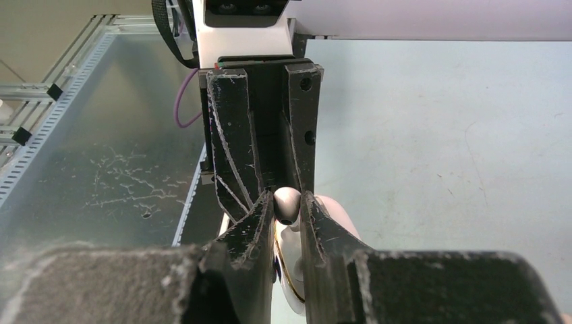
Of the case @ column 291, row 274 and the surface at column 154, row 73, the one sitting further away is the surface at column 154, row 73.
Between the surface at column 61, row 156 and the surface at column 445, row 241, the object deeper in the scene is the surface at column 61, row 156.
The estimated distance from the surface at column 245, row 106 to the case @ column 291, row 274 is 94 millimeters.
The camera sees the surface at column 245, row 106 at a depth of 165 millimeters.
